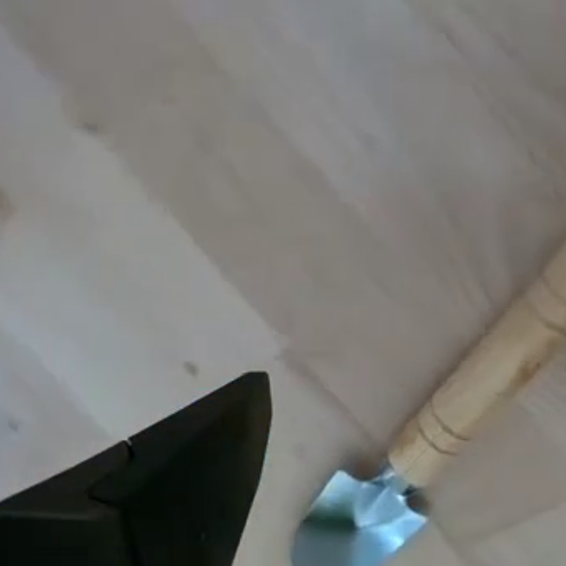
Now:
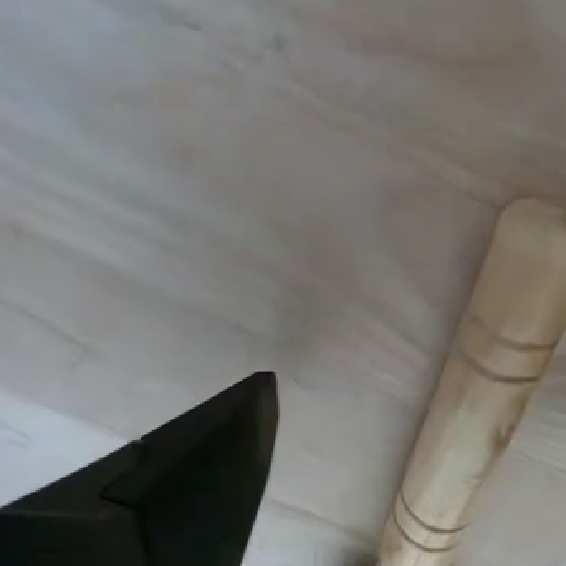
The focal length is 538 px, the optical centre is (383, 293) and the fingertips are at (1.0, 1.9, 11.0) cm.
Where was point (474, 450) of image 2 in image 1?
[505, 374]
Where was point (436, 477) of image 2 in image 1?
[469, 388]
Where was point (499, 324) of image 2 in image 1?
[560, 286]
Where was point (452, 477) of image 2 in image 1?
[479, 391]
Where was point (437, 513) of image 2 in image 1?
[455, 417]
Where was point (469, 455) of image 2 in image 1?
[500, 377]
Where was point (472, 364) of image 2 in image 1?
[530, 308]
